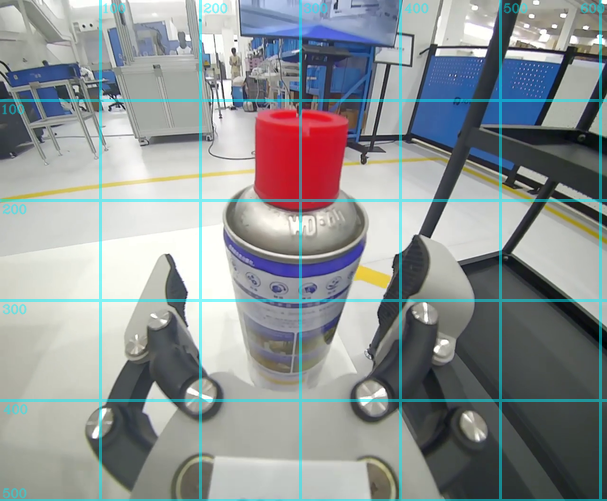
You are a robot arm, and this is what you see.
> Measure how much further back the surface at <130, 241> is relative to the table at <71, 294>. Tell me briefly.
by 7.4 cm
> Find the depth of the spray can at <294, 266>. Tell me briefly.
It's 8.1 cm away.
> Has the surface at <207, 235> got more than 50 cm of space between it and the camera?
Nope
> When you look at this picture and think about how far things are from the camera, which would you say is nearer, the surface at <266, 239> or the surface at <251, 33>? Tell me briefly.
The nearer one is the surface at <266, 239>.
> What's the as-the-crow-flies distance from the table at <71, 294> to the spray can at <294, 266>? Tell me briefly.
approx 30.2 cm
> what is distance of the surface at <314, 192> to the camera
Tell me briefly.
Around 7.9 cm.
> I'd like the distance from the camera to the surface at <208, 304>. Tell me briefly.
23.6 cm, roughly.
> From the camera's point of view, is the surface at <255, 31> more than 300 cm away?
Nope
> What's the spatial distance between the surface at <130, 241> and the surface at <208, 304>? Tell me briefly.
Close to 17.7 cm.
